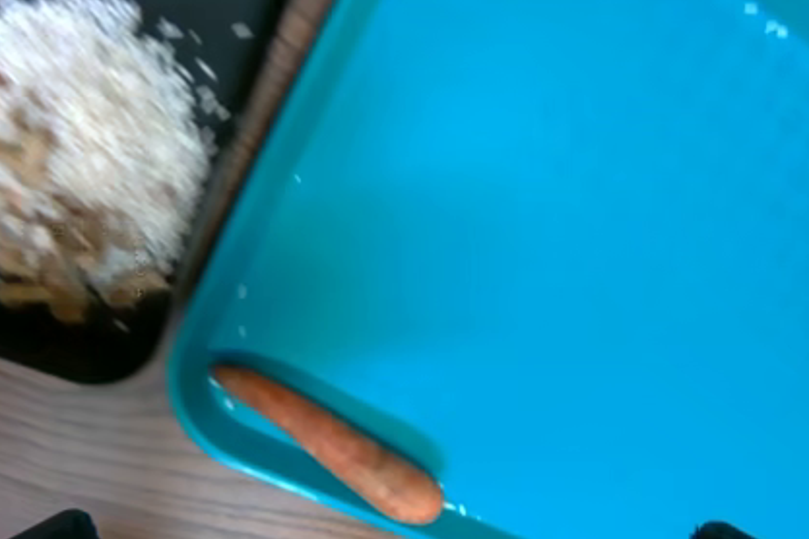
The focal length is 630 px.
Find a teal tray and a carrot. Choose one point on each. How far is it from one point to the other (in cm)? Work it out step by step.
Teal tray: pixel (615, 253), depth ≈ 29.7 cm
Carrot: pixel (383, 477), depth ≈ 28.3 cm
Gap in the image plane ≈ 15.0 cm
Depth gap = 29.7 - 28.3 = 1.4 cm
Distance = sqrt(gap in the image plane^2 + depth gap^2) = sqrt(15.0^2 + 1.4^2) = 15.1 cm
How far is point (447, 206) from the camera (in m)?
0.279
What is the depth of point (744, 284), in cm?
31.2
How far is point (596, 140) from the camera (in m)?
0.280
